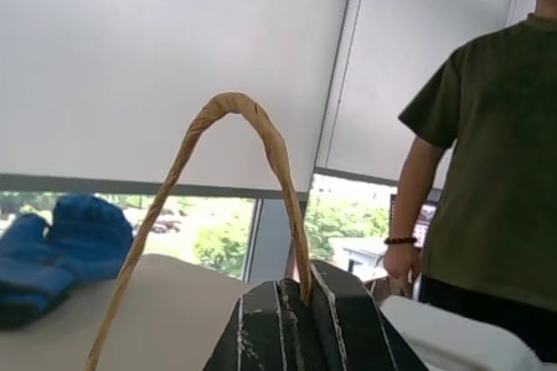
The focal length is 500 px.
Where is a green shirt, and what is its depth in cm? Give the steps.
Position in the image: (540, 102)
Edge pixels: (523, 22), (523, 302)
Span in the image = 302 − 22 = 280 px
Actual span ≈ 54.7 cm
Distance = focal length × actual span ÷ span in the image = 500 × 54.7 ÷ 280 = 97.7 cm
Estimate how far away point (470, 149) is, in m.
1.010
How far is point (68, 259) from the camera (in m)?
0.578
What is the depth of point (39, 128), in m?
0.803
